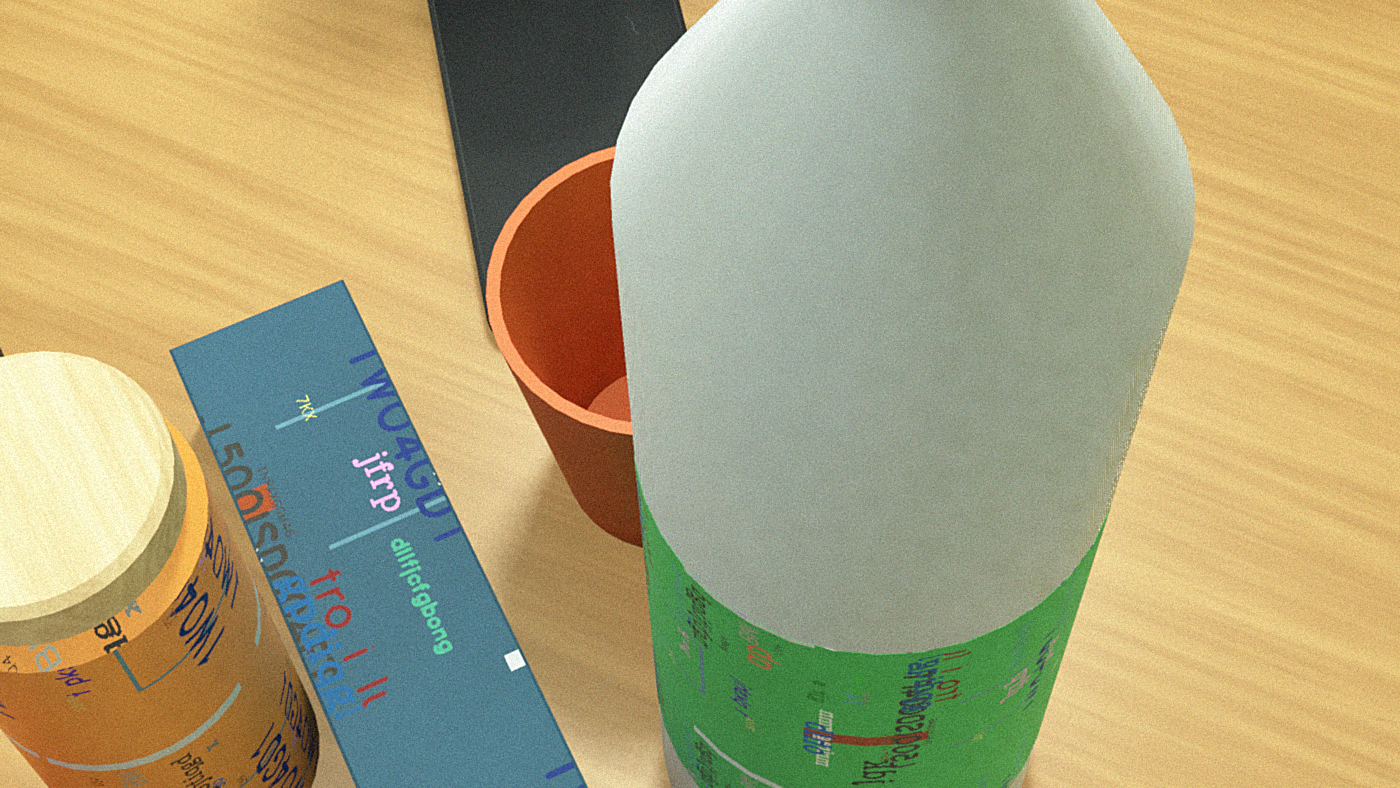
the spot at pixel (743, 338) observed depth ... 31.5 centimetres.
the spot at pixel (370, 448) observed depth ... 53.8 centimetres.
the spot at pixel (807, 121) observed depth ... 29.5 centimetres.
the spot at pixel (288, 671) observed depth ... 50.0 centimetres.
the spot at pixel (37, 655) observed depth ... 40.8 centimetres.
the spot at pixel (108, 691) observed depth ... 42.3 centimetres.
the spot at pixel (35, 618) distance from lens ... 39.5 centimetres.
estimated 3D distance, the spot at pixel (807, 121) to the spot at pixel (35, 618) ... 18.2 centimetres.
